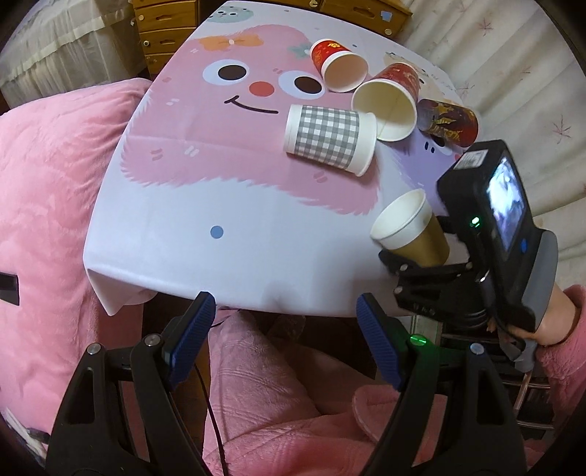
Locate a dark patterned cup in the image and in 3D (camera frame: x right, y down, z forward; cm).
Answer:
(448, 122), at (28.8, -19.6, 29.0)

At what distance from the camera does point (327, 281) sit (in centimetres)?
25.4

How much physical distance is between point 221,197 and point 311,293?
15.1cm

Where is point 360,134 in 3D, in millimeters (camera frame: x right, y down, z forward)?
(79, -105, 217)

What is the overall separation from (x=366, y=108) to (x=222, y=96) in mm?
212

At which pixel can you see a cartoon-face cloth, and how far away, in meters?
(219,182), 0.254 meters

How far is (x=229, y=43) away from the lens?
0.319 meters

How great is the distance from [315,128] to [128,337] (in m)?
0.752

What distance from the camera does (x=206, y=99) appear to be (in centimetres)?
27.7

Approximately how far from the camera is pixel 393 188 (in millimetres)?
302

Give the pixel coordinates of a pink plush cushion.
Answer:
[48, 182]

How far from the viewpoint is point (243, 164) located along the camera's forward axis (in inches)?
10.41

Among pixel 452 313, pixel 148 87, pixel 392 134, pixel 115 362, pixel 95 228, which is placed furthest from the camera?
pixel 148 87

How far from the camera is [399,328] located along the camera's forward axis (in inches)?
3.30

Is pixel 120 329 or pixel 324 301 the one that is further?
pixel 120 329

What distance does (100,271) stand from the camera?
0.658 ft

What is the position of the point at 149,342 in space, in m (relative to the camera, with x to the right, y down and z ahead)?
(-0.055, 0.044, 0.070)

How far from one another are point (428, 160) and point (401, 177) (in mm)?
96

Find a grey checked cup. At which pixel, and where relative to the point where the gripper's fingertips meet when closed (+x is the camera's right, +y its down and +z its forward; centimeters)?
[329, 135], offset (4.6, -13.9, 9.3)

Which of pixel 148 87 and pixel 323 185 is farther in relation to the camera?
pixel 148 87

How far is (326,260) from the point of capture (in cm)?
25.8
